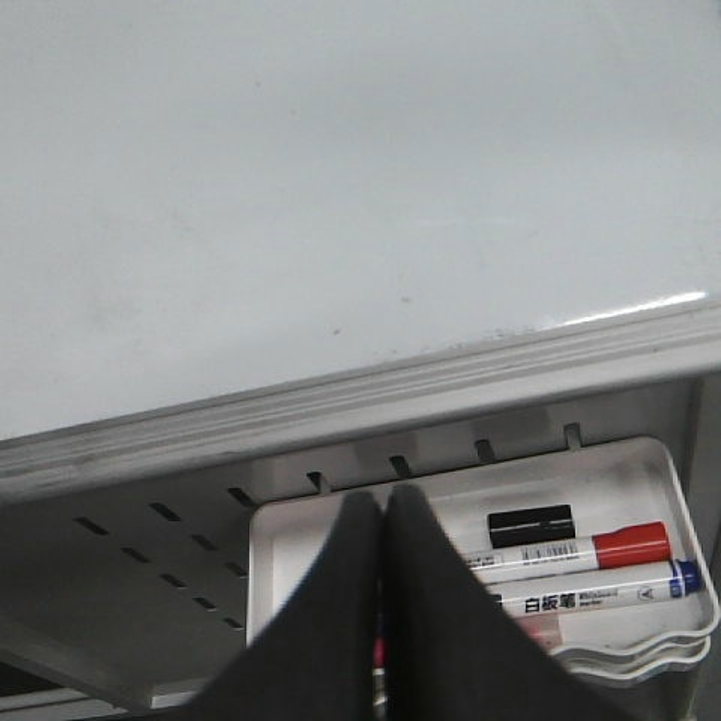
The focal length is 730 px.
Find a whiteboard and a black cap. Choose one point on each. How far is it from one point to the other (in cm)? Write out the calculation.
Whiteboard: at (171, 202), depth ≈ 21.6 cm
Black cap: at (523, 526), depth ≈ 33.7 cm
Difference in the image plane ≈ 17.6 cm
Depth difference = 33.7 - 21.6 = 12.1 cm
Total distance = sqrt(difference in the image plane^2 + depth difference^2) = sqrt(17.6^2 + 12.1^2) = 21.4 cm
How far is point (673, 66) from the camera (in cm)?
19.4
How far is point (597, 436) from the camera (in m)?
0.336
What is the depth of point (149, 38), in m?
0.210
